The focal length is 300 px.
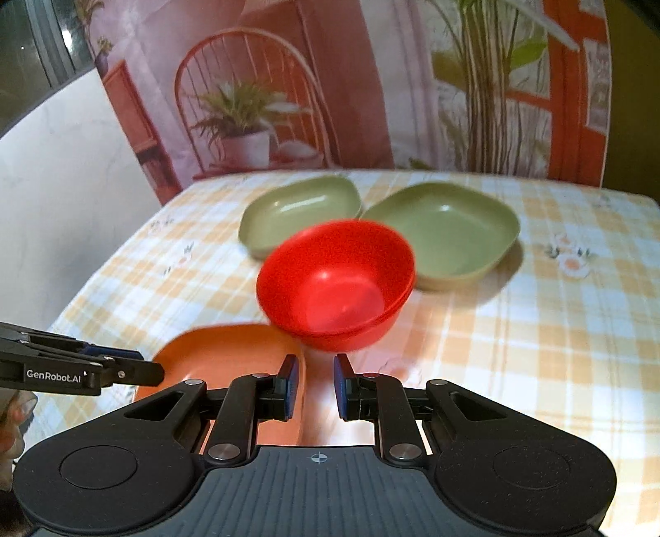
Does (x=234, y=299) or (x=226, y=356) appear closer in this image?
(x=226, y=356)

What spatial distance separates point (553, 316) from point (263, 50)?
0.618m

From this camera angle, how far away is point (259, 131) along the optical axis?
0.614 metres

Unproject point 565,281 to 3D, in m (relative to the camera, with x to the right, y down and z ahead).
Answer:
(0.235, -0.006, 0.220)

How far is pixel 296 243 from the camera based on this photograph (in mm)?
268

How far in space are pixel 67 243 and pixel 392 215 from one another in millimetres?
1122

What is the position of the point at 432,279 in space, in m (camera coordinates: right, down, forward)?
(0.094, -0.007, 0.235)

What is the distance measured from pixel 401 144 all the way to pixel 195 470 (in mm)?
571

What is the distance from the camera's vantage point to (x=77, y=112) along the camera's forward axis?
0.719 meters

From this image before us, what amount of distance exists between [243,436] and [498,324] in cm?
22.6

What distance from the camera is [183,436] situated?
0.063 m

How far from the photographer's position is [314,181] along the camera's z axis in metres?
0.412

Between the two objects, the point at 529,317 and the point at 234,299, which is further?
the point at 234,299

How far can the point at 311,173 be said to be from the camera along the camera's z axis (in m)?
0.522

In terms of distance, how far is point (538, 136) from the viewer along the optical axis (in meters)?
0.347

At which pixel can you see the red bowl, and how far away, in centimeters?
(336, 285), 27.6 centimeters

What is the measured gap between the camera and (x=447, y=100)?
1.307ft

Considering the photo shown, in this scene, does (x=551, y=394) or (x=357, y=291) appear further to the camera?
(x=357, y=291)
